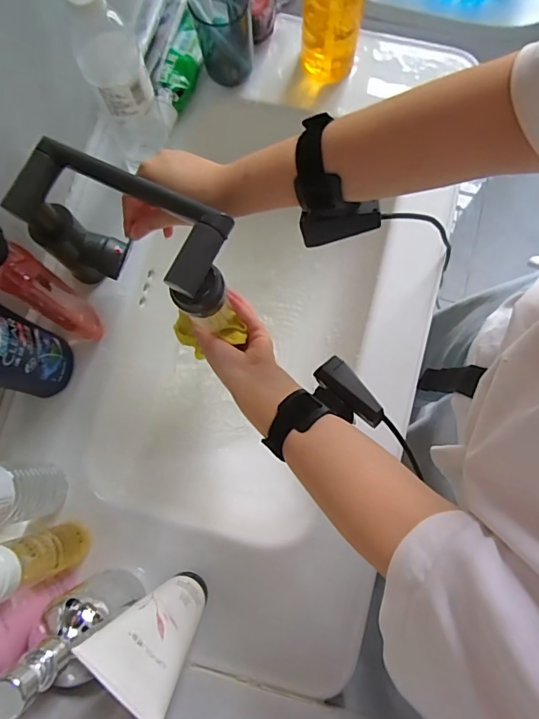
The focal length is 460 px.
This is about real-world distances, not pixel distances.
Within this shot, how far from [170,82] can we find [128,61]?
159 millimetres

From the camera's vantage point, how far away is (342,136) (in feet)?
1.13

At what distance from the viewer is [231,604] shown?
50.1 centimetres

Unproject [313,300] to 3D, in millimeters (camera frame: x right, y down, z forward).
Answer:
(64, -84, 677)

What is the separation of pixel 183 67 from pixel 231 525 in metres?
0.58

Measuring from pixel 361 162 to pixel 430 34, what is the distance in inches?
38.31

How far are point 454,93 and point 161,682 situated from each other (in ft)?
1.46

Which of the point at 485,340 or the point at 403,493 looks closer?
the point at 403,493

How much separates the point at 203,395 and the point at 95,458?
17.5 cm

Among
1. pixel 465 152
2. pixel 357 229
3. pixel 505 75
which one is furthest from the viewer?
pixel 357 229

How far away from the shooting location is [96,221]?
2.001 ft

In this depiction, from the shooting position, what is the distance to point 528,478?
257 millimetres

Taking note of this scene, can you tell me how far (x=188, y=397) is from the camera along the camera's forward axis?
2.178ft

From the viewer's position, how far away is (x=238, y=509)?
0.58 metres

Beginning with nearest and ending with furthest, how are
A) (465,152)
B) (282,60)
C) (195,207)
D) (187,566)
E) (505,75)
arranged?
(505,75) < (465,152) < (195,207) < (187,566) < (282,60)

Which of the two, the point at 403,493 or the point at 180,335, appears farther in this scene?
the point at 180,335

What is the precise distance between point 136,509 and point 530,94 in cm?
51.5

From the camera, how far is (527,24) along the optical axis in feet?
3.41

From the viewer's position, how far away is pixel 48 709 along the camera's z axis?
360 mm

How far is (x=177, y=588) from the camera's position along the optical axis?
44.2cm

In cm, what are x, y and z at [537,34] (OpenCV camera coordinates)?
(59.6, -72.1, 106.6)

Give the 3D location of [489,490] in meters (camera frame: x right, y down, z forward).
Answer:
(0.138, 0.083, 0.286)

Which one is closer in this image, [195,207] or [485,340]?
[195,207]
